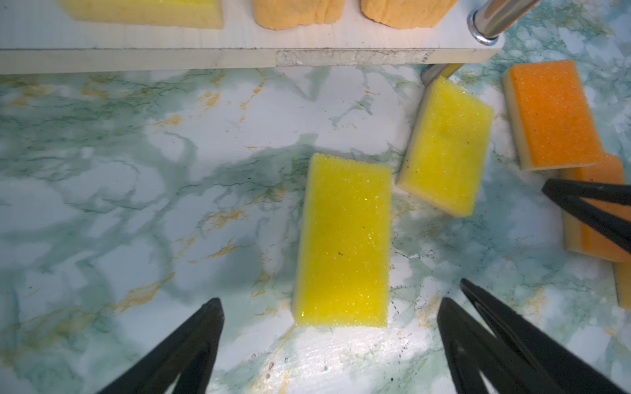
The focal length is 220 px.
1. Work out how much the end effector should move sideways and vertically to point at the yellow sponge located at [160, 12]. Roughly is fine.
left: 9 cm, up: 11 cm
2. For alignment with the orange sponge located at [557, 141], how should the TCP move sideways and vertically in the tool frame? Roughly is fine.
right: 24 cm, up: 2 cm
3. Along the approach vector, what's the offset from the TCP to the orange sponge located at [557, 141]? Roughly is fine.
16 cm
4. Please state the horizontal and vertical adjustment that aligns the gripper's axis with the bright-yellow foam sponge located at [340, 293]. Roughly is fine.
right: 1 cm, down: 5 cm
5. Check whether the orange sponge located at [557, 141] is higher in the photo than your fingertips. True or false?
true
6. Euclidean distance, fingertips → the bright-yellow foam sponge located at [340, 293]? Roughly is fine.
7 cm
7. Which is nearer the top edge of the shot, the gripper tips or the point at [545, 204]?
the point at [545, 204]
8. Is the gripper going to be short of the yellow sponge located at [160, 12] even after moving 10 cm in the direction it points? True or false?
false
